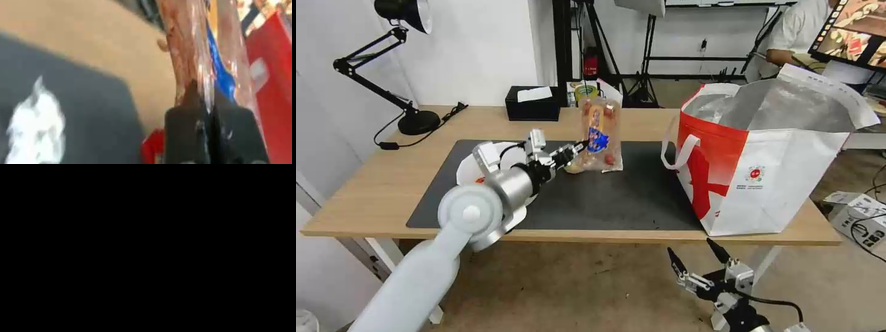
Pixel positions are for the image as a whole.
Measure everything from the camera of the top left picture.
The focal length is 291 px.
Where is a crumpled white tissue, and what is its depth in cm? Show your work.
Pixel: (33, 135)
Edges: (9, 125), (63, 132)
Size in the image = sqrt((63 - 9)^2 + (132 - 125)^2) = 54 px
Real size: about 6.3 cm
Distance from the camera = focal length * real size / size in the image = 291 * 6.3 / 54 = 33.9 cm
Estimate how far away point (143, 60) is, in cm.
74.1
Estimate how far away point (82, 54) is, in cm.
55.3
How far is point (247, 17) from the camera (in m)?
1.55
